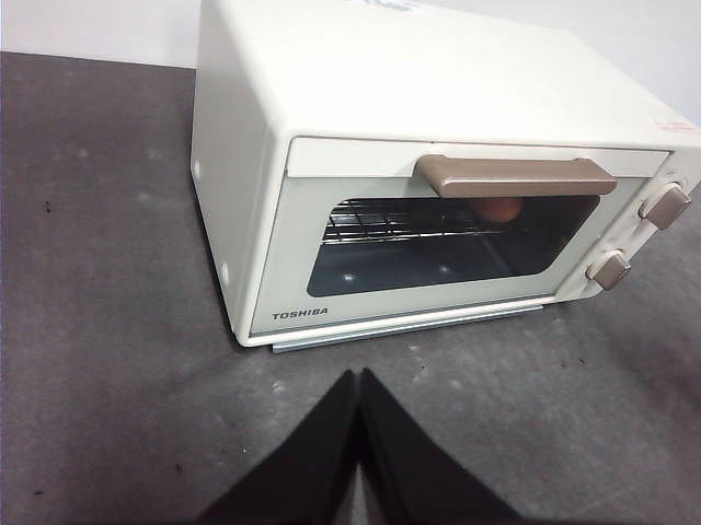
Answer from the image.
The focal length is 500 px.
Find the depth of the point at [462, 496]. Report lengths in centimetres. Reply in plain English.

In camera coordinates, the point at [462, 496] has a depth of 6.8 centimetres.

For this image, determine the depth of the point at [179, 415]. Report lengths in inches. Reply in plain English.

The camera sees the point at [179, 415] at a depth of 12.9 inches.

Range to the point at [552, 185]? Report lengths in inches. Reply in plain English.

The estimated depth of the point at [552, 185] from the camera is 11.5 inches.

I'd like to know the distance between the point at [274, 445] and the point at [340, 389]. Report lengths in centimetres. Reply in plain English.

The direct distance between the point at [274, 445] and the point at [340, 389] works out to 25.0 centimetres.

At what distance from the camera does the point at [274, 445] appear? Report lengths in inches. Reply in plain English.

The point at [274, 445] is at a depth of 13.1 inches.

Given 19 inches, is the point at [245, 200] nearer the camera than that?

yes

